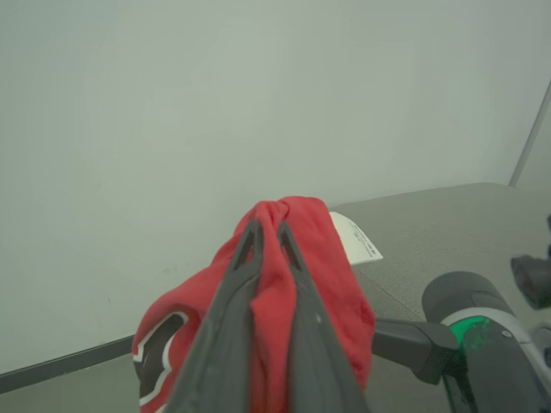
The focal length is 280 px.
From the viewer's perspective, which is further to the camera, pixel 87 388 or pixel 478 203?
pixel 478 203

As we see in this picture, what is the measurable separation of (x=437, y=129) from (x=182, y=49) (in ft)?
2.872

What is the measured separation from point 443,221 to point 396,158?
11.78 inches

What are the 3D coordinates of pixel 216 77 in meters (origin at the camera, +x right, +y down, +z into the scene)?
(-0.112, -0.247, 0.536)

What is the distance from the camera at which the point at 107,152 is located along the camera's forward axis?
480mm

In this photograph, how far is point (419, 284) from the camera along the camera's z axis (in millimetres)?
473

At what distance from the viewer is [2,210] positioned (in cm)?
42.2

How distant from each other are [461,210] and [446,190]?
27.7cm

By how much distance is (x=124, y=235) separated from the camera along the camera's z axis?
0.546 m

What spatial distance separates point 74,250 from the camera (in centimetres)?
50.4

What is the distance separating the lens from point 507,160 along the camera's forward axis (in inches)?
55.59

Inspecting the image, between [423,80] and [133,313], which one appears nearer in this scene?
[133,313]

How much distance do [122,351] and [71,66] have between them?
60.6cm

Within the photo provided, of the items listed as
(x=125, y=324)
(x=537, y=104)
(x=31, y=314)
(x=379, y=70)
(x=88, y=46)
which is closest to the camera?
(x=88, y=46)

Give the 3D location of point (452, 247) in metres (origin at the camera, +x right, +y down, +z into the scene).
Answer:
(0.361, 0.084, 0.571)

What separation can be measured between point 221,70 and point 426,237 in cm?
54.3

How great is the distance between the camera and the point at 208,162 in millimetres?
589

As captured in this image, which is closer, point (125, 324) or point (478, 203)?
point (125, 324)

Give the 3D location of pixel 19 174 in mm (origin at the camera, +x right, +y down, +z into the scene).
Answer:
(-410, -52, 421)

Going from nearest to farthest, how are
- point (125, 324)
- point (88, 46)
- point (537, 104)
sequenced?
point (88, 46) < point (125, 324) < point (537, 104)

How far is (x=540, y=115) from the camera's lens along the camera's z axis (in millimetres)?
1322

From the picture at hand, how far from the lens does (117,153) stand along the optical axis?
490mm

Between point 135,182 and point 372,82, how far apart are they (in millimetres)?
633
